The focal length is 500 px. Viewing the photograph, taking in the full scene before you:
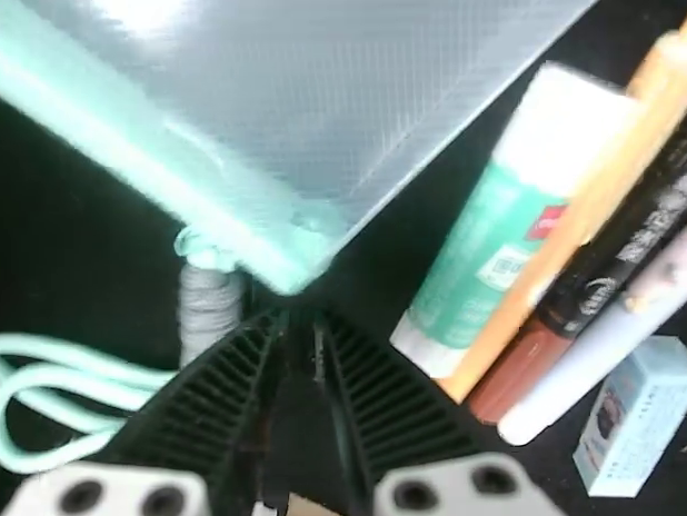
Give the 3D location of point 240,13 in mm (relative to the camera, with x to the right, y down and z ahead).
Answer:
(-21, -49, 102)

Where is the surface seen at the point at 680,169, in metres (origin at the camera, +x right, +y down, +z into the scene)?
(0.072, -0.019, 0.105)

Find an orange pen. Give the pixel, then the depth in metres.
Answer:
[575, 222], 0.106 metres

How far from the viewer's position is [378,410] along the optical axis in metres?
0.10

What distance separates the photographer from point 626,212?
114 mm

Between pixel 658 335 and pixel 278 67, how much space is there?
12.4cm

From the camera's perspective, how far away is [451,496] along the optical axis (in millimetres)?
73

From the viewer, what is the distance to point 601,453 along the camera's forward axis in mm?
151

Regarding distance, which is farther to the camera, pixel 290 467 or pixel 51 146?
pixel 290 467

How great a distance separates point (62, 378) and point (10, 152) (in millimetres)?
73

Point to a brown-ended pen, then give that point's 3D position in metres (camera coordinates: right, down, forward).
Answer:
(519,378), at (0.048, 0.033, 0.135)

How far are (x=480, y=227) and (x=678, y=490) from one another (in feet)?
0.50

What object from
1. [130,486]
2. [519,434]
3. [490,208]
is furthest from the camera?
[519,434]

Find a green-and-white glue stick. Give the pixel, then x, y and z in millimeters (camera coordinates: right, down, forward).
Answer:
(486, 250), at (31, -2, 109)

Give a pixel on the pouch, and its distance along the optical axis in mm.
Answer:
[352,100], 110 mm

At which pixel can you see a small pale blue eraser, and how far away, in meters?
[630, 416], 0.138 meters

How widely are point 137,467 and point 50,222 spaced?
8.1 cm

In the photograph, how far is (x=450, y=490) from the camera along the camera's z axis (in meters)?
0.07

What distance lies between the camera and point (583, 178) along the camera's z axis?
0.10 metres

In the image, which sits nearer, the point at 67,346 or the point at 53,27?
the point at 53,27

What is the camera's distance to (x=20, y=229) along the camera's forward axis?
0.443ft

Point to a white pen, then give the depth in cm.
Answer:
(608, 349), 13.0 cm

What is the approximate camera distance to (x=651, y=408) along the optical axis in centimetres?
13.5
